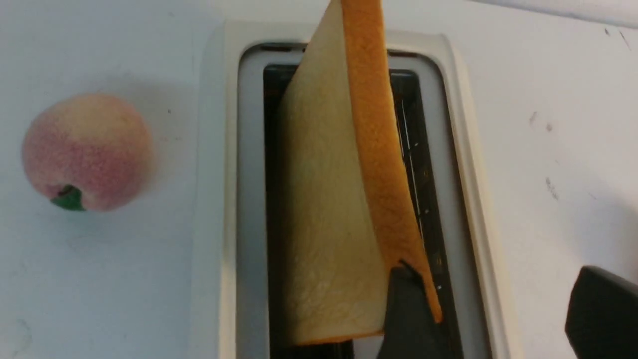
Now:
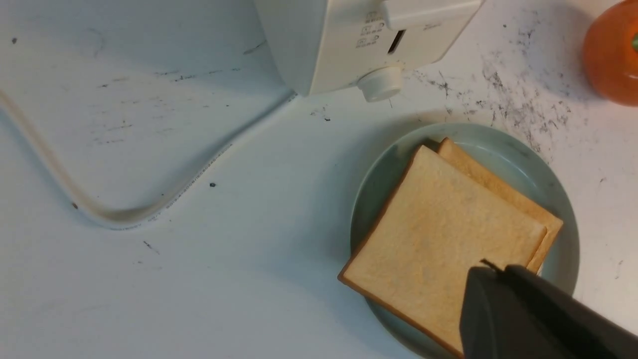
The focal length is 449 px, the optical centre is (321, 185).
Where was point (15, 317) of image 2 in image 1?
out of view
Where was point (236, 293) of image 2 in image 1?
out of view
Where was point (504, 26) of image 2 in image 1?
out of view
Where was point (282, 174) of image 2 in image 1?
out of view
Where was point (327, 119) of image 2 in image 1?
out of view
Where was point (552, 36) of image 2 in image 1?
out of view
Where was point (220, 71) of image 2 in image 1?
out of view
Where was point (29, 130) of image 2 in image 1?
out of view
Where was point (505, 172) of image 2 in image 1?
out of view
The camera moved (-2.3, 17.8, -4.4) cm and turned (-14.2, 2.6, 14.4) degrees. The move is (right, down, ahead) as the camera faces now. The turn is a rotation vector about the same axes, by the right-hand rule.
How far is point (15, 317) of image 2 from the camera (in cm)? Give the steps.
Same point in image 1: out of view, so can't triangulate
Depth by eye ≈ 29.9 cm
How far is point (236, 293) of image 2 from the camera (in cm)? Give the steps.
Same point in image 1: out of view, so can't triangulate
Depth by eye ≈ 32.6 cm
